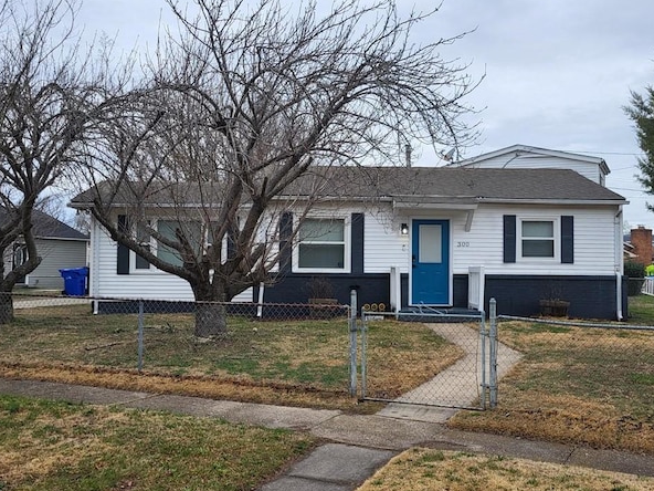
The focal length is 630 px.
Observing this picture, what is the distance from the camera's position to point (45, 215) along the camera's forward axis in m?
26.2

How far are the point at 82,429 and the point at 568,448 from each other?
14.2ft

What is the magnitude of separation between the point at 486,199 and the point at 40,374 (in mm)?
10644

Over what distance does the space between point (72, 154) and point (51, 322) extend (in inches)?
213

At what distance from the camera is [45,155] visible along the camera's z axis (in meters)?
9.28

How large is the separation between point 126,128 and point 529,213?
34.3 ft

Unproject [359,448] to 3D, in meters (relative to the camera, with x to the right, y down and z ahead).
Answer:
(0.28, 1.73, 5.38)

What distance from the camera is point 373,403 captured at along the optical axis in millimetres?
7036

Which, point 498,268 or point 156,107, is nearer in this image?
point 156,107

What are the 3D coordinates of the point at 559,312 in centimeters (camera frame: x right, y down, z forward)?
(548, 157, 1488)

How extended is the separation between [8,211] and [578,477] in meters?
11.0

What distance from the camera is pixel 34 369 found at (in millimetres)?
8613

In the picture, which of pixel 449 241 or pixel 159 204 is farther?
pixel 449 241

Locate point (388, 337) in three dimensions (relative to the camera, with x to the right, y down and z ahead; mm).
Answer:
(1128, 1696, 11596)

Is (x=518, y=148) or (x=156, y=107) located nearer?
(x=156, y=107)

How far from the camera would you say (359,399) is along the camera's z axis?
7109mm

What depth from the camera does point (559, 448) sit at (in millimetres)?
5463

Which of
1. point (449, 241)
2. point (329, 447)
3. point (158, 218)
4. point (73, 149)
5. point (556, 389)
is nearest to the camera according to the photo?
point (329, 447)

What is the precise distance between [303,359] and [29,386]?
3729mm

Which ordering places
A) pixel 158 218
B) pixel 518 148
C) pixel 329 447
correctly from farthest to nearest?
pixel 518 148
pixel 158 218
pixel 329 447

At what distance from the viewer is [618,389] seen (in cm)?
762

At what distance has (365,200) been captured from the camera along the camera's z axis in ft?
46.2

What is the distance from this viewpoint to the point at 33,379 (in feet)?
26.4
